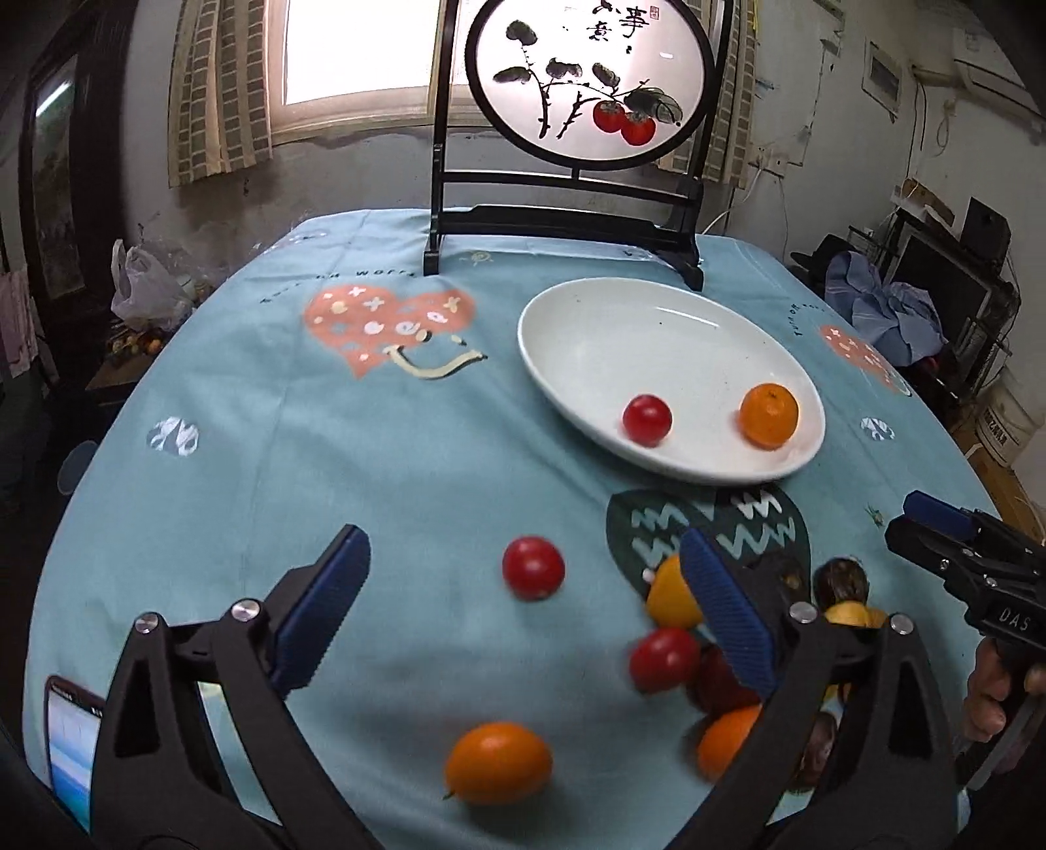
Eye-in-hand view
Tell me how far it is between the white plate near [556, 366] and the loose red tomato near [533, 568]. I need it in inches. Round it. Around 7 inches.
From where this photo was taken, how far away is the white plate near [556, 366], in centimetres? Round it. Around 30 centimetres.
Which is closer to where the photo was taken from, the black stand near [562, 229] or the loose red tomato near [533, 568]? The loose red tomato.
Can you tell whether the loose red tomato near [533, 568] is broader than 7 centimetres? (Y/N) N.
